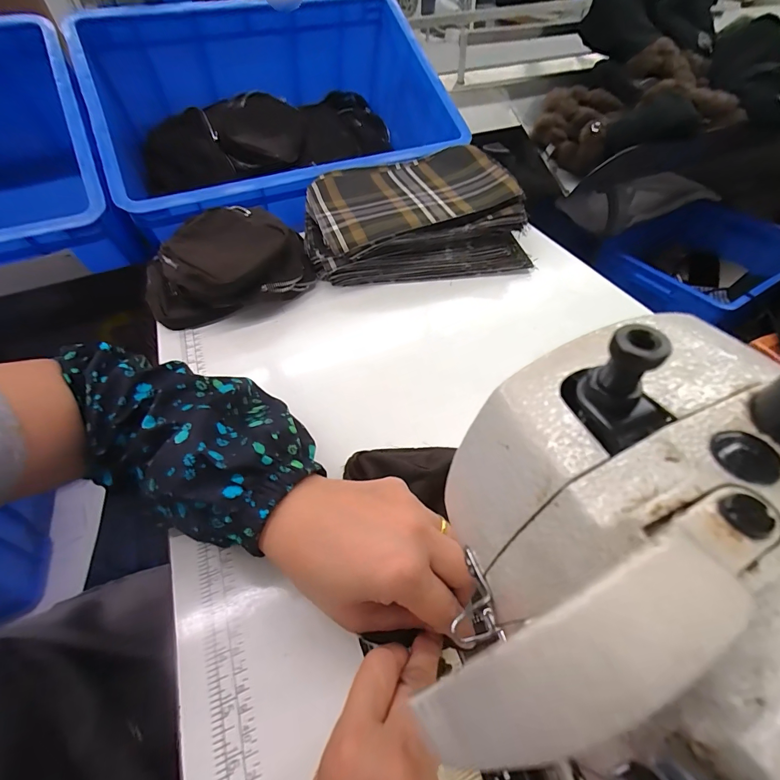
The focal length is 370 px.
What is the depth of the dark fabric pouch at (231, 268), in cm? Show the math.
Opposite edges: (145, 288), (303, 239)
Physical span ≈ 20.7 cm
Span in pixels = √((303 - 145)² + (288 - 239)²) = 165 px
Depth = focal length × physical span / span in pixels = 370 × 20.7 / 165 = 46.4 cm
